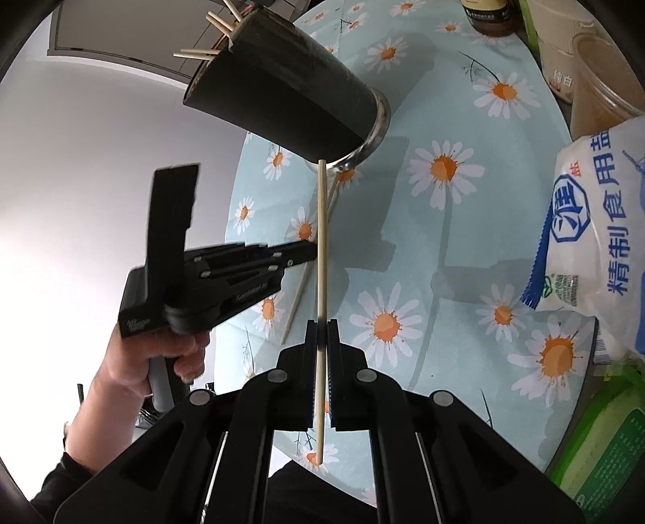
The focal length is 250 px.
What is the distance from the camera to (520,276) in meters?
0.122

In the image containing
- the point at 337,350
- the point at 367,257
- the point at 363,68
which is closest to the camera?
the point at 337,350

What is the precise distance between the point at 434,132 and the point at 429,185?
5.1cm

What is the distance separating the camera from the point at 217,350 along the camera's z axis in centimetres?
38.7

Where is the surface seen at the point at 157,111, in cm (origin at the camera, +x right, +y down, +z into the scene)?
(-100.4, -96.1, 105.2)

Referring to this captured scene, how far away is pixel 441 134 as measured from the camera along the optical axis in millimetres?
167

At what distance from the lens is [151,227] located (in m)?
0.117

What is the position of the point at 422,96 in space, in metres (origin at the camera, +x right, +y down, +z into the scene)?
(0.097, -0.163, 0.179)

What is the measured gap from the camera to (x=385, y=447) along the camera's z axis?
1.93 inches

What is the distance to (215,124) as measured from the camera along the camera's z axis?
136.1 cm

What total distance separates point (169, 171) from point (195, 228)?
145.0cm

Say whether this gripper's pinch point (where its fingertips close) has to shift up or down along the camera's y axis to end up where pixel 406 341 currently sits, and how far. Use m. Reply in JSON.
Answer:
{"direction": "down", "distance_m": 0.020}

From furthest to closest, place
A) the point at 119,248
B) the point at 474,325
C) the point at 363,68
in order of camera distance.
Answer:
1. the point at 119,248
2. the point at 363,68
3. the point at 474,325

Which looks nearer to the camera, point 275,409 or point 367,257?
point 275,409

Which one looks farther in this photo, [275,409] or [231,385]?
[231,385]

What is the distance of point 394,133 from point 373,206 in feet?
0.249

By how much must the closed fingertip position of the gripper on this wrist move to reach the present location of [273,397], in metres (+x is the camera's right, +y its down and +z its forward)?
(-0.016, 0.006, -0.057)

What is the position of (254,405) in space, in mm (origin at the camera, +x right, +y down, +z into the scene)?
(-20, 42, 65)

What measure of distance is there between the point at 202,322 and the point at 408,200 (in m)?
0.175

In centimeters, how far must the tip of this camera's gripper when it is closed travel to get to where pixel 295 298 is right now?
13.8

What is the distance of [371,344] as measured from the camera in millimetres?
196

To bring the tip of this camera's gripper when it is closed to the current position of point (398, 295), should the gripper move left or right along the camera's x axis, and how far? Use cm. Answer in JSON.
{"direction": "right", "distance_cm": 6.0}

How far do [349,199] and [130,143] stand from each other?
150.2 centimetres

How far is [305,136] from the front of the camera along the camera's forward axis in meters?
0.195

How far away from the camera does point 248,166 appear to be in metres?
0.385

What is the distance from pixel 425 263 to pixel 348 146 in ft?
0.423

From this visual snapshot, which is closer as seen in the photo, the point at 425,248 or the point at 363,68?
the point at 425,248
